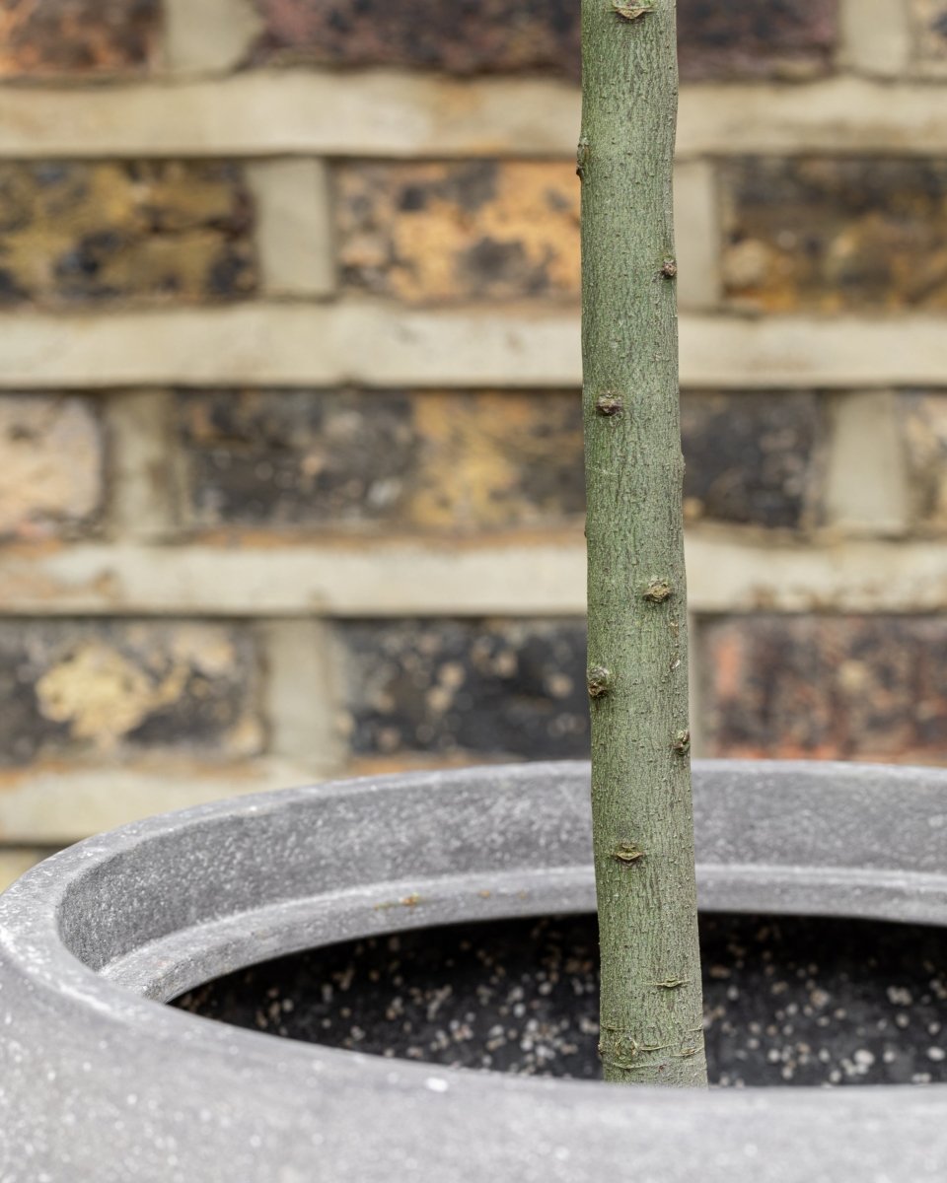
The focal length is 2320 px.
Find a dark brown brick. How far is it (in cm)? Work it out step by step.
Position in the image: (472, 461)
Edges: (187, 461), (817, 461)
Size in pixels = 817 - 187 = 630 px
True size: about 22.0 cm
Distance from the camera = focal length * true size / size in pixels = 2320 * 22.0 / 630 = 81.0 cm
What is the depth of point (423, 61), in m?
0.797
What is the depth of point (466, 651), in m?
0.817
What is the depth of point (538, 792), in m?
0.585
